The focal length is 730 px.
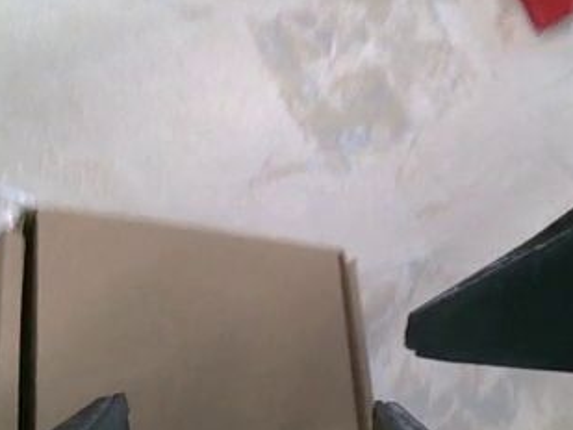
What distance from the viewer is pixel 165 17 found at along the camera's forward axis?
0.32 m

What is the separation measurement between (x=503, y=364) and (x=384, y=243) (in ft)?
0.50

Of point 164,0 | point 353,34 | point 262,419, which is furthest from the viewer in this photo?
point 353,34

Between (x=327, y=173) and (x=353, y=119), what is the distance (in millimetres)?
38

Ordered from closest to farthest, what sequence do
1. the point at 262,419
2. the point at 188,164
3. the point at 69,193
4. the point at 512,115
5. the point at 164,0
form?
the point at 262,419 → the point at 69,193 → the point at 188,164 → the point at 164,0 → the point at 512,115

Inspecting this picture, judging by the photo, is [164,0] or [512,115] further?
[512,115]

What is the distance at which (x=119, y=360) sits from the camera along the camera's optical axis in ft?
0.62

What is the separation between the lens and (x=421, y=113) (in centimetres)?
39.3

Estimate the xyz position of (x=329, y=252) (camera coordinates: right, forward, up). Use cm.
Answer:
(1.4, 24.3, -1.3)

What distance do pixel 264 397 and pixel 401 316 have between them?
0.14 m

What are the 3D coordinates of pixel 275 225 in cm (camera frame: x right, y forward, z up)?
(-0.5, 31.2, -0.5)

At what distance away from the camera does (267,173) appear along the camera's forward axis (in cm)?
32.0

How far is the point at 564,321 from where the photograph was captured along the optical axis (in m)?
0.18

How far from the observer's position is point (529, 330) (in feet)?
0.61

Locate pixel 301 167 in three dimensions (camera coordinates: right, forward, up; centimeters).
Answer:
(0.7, 33.2, 2.1)

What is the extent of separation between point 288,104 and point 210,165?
0.06m

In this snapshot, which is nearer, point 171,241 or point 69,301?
point 69,301

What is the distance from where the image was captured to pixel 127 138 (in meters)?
0.29

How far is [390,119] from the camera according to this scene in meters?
0.38

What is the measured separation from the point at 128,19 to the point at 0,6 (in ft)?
0.17

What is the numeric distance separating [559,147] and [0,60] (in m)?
0.33

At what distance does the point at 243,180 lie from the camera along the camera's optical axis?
1.022 ft

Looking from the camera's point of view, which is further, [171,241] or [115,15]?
[115,15]
